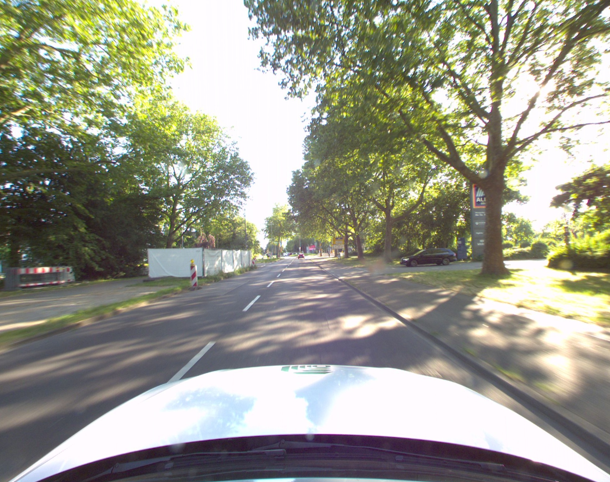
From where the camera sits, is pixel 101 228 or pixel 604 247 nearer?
pixel 604 247

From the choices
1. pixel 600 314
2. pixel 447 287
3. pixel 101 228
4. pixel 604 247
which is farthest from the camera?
pixel 101 228

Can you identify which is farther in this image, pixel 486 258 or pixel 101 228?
pixel 101 228

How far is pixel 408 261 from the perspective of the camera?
2581cm

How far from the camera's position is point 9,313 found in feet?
32.6

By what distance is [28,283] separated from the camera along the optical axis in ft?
50.1

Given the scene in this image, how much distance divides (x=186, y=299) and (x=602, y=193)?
23.2 m

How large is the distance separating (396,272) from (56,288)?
20.7 m

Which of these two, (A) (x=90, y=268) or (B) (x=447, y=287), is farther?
(A) (x=90, y=268)

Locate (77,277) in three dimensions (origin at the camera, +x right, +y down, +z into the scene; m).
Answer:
(-13.67, 2.17, 18.01)

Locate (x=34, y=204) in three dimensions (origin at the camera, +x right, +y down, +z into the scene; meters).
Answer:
(-16.69, -2.18, 18.63)

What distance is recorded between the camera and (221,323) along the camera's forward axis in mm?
7545

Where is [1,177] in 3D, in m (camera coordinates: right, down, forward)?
(-14.30, -2.94, 14.21)

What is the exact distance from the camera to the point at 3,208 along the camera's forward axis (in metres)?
18.3

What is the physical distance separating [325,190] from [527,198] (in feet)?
63.2

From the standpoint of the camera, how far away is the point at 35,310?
10229mm

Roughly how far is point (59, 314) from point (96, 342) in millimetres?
4302

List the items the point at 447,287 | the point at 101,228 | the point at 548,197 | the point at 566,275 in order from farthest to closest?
the point at 101,228
the point at 548,197
the point at 566,275
the point at 447,287

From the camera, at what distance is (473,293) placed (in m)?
10.0

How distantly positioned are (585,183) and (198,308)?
2088cm

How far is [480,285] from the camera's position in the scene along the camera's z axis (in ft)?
40.0

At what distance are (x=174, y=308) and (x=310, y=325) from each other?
5513mm

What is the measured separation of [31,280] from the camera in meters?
15.4
